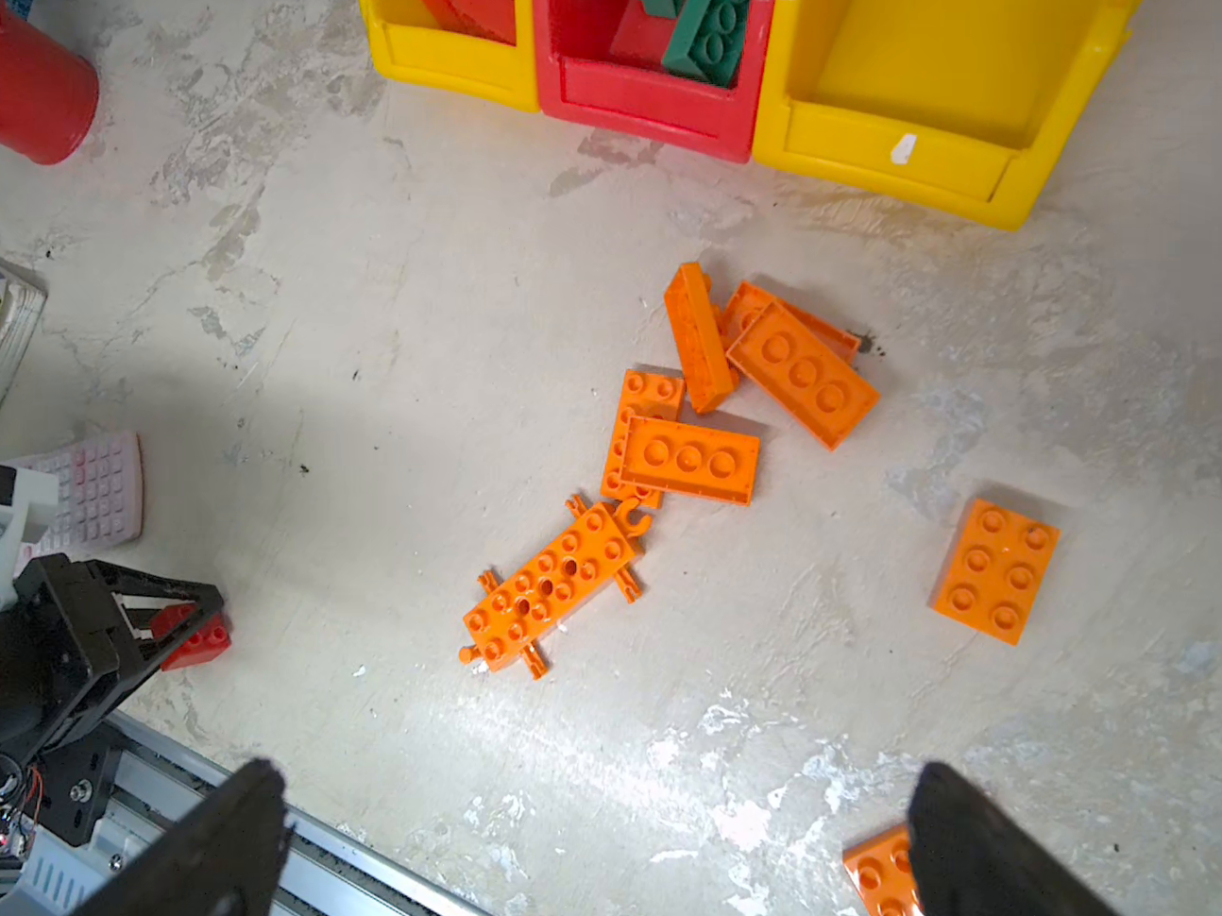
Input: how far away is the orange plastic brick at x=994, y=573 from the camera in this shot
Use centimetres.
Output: I'd estimate 26.0 centimetres.
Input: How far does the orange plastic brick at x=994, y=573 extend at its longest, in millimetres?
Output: About 47 millimetres.
